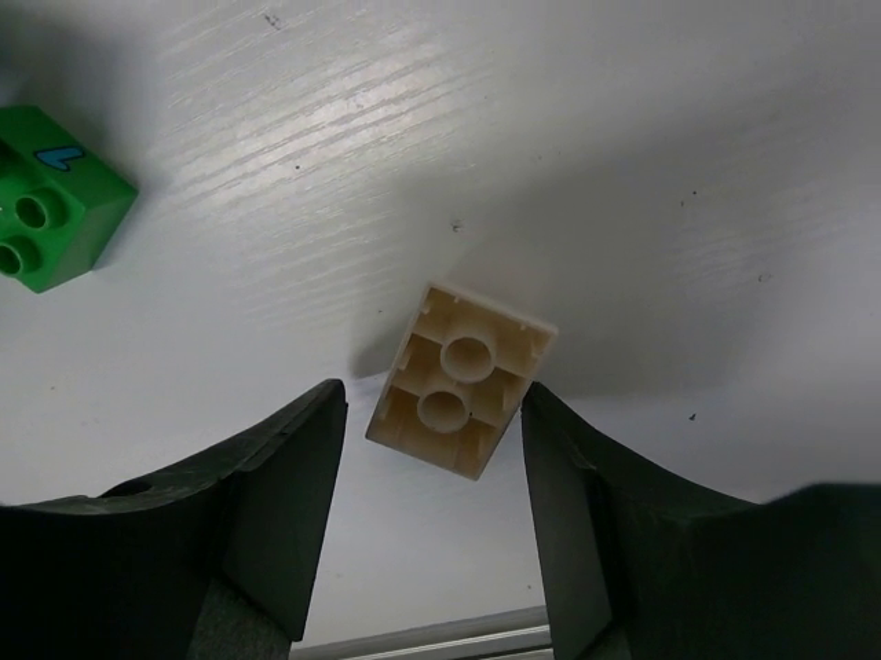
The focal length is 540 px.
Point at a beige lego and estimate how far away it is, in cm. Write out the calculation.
Position in the image: (470, 356)
Edge pixels: (396, 356), (517, 406)
Span in pixels = √((517 − 396)² + (406 − 356)²) = 131 px
Actual span ≈ 3.2 cm
Distance = focal length × actual span / span in pixels = 540 × 3.2 / 131 = 13.2 cm
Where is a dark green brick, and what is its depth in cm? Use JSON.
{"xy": [62, 205], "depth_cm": 12.6}
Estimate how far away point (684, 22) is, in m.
0.111
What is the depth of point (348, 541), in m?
0.187
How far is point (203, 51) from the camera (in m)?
0.125
